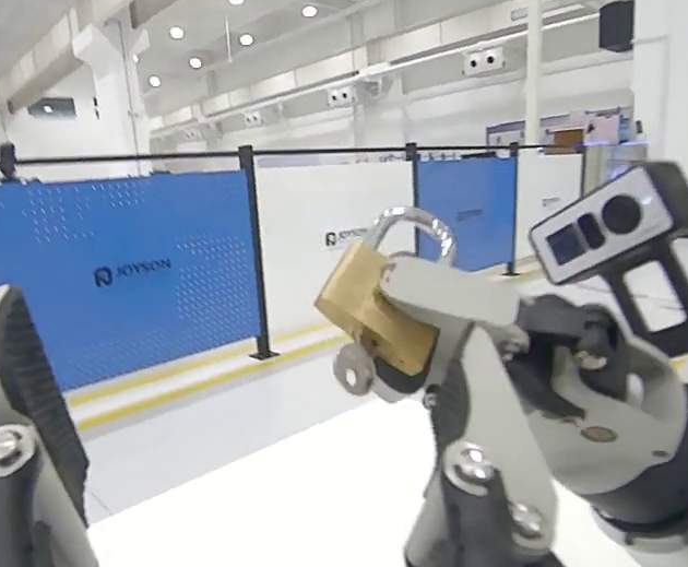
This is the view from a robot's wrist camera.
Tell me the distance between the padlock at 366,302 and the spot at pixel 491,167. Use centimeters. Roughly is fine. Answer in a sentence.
The padlock at 366,302 and the spot at pixel 491,167 sit about 449 cm from each other.

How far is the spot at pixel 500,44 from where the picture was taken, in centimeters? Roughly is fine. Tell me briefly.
The depth of the spot at pixel 500,44 is 815 cm.

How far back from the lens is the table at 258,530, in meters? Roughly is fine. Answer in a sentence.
The table at 258,530 appears at a camera distance of 0.55 m.

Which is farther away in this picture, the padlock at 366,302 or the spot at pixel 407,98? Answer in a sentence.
Measured from the camera, the farther of the padlock at 366,302 and the spot at pixel 407,98 is the spot at pixel 407,98.

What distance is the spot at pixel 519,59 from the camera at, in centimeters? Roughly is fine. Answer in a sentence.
The spot at pixel 519,59 has a depth from the camera of 805 cm.

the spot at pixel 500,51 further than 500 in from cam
no

